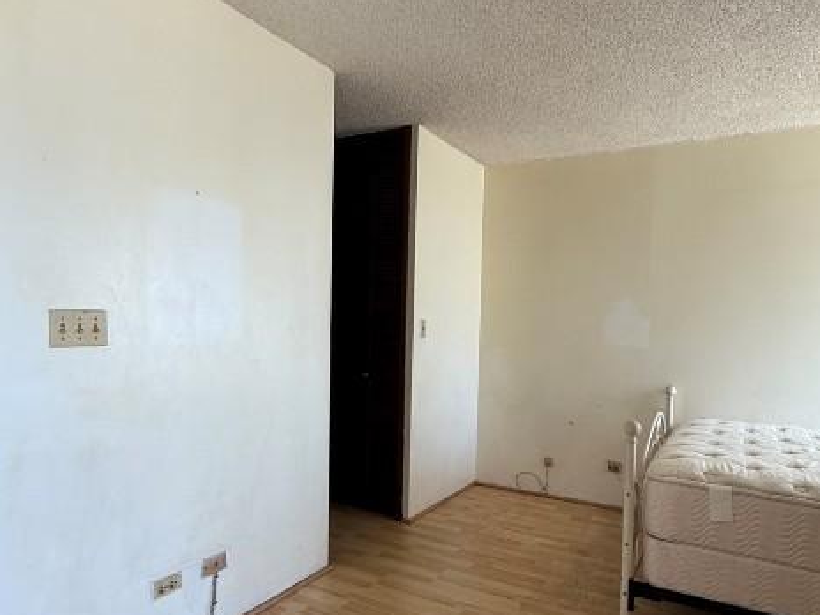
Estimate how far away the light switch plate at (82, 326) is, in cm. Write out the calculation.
Endpoints: (48, 329), (108, 329)
True size ≈ 18.1 cm
Apparent size = 108 - 48 = 60 px
Focal length ≈ 520 px
Depth = focal length × true size / apparent size = 520 × 18.1 / 60 = 156.9 cm
